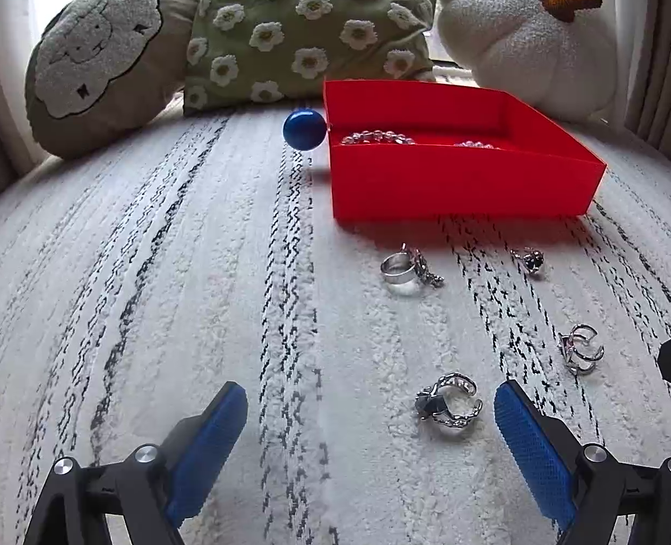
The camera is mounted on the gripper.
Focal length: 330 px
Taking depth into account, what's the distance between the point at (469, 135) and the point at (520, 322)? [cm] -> 24
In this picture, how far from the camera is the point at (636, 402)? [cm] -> 10
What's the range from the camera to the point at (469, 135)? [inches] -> 12
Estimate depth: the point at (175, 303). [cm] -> 17
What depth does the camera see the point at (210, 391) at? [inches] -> 5
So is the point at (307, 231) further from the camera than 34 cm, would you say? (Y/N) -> N
